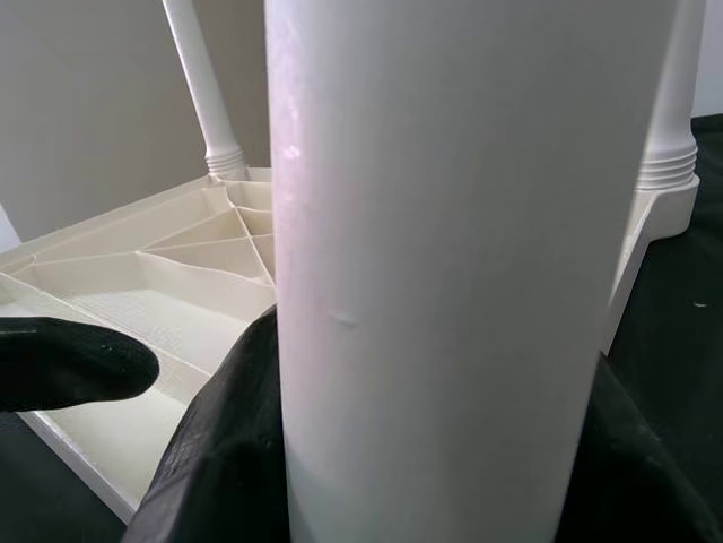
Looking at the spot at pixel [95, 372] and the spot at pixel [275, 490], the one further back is the spot at pixel [95, 372].
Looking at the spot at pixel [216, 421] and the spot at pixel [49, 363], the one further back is the spot at pixel [49, 363].
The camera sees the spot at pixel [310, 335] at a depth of 5 cm.
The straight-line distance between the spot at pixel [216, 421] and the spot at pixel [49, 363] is 8 cm.
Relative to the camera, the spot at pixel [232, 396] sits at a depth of 6 cm.
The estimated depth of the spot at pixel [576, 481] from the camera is 6 cm.
